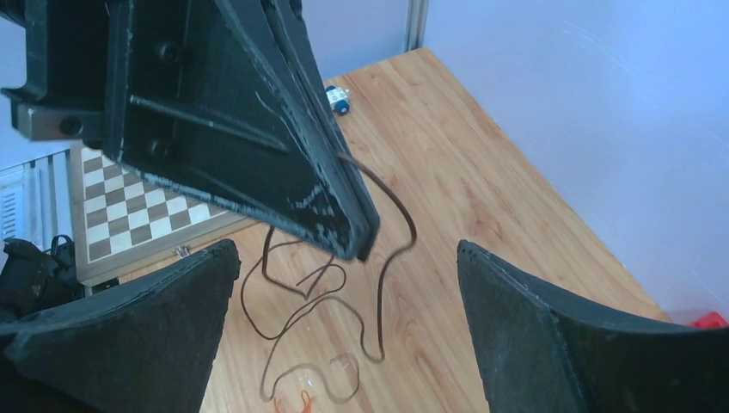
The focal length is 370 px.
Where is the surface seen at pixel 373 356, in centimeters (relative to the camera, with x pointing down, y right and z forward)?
(20.8, 1.7, 50.3)

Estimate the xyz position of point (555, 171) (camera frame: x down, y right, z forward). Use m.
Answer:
(-0.055, 0.327, 0.615)

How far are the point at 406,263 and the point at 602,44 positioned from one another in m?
0.388

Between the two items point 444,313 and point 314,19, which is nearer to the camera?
point 444,313

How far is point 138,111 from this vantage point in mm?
111

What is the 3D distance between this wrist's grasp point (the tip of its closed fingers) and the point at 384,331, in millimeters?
405

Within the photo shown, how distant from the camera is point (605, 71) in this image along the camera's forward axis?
46.6 centimetres

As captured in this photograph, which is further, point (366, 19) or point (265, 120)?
point (366, 19)

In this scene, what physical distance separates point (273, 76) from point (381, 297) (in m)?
0.480

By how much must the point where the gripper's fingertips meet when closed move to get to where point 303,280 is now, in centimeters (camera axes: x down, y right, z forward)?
(9.7, -8.1, 40.8)

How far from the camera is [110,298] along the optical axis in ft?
0.284

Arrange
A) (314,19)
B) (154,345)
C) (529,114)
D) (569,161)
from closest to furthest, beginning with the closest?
1. (154,345)
2. (569,161)
3. (529,114)
4. (314,19)

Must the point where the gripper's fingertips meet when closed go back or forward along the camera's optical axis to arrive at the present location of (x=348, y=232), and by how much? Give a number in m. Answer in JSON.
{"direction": "back", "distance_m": 0.045}

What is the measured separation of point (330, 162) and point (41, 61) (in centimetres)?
8.6

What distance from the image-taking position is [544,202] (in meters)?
0.618

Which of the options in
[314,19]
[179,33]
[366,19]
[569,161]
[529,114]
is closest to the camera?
[179,33]

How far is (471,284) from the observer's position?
0.421ft

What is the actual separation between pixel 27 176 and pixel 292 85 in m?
0.802

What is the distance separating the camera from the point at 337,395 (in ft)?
1.572

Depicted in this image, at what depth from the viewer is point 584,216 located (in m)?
0.594

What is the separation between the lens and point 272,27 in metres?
0.108

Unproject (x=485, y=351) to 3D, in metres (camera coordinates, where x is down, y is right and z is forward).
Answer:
(0.046, 0.039, 0.114)

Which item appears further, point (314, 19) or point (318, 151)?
point (314, 19)

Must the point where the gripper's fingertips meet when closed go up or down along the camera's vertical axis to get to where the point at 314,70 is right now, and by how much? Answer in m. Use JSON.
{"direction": "up", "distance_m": 0.060}

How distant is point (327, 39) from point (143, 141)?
0.712 m

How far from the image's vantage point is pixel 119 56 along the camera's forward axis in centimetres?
10.4

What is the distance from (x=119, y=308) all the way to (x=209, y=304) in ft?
0.137
